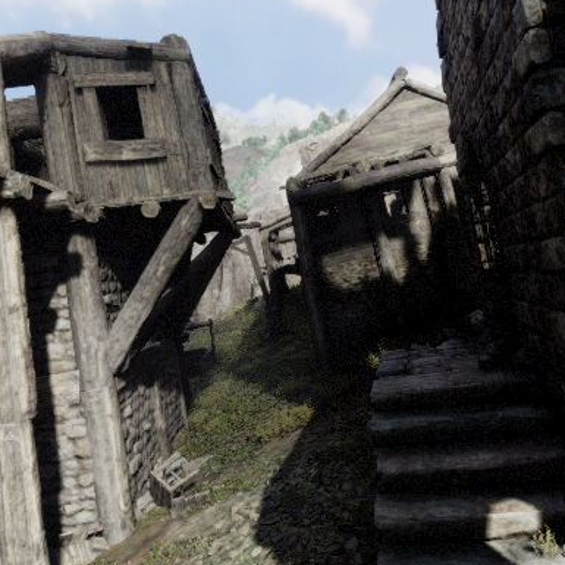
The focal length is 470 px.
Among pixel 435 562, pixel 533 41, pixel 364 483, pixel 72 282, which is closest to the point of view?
pixel 533 41

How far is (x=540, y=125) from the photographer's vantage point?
14.8ft

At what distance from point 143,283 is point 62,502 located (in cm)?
355

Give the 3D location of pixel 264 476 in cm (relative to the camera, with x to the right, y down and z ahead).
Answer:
(-26, 320, 821)

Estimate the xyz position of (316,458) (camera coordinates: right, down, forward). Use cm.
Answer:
(62, 305, 852)

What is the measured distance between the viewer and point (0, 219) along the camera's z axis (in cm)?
576

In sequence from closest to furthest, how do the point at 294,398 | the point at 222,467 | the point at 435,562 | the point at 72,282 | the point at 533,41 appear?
1. the point at 533,41
2. the point at 435,562
3. the point at 72,282
4. the point at 222,467
5. the point at 294,398

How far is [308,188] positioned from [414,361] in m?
6.84

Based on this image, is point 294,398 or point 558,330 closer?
point 558,330

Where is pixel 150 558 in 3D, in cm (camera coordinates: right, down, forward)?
(-177, 371, 686)

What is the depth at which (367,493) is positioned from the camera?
693cm

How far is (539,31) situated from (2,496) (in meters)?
7.51

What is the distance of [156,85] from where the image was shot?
8112 mm

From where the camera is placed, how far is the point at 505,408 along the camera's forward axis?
20.6 ft

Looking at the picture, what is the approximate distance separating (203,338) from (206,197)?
61.8ft

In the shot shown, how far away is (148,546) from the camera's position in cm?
735

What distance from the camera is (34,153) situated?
39.5 ft

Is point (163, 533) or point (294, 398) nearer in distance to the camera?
point (163, 533)

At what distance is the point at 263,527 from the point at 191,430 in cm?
593

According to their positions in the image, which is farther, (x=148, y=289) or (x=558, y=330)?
(x=148, y=289)

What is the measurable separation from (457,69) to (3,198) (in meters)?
7.75

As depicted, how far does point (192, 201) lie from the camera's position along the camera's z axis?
26.4 feet

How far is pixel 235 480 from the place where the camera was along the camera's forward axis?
28.1 feet
